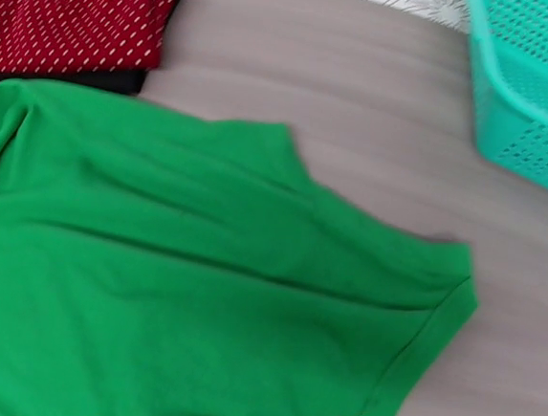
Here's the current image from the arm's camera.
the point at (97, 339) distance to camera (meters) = 0.25
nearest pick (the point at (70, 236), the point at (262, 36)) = point at (70, 236)
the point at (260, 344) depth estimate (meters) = 0.25
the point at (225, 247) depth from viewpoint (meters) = 0.28
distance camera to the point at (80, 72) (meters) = 0.34
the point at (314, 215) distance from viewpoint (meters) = 0.29
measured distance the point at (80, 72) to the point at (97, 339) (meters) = 0.25
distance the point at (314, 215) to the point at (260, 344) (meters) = 0.10
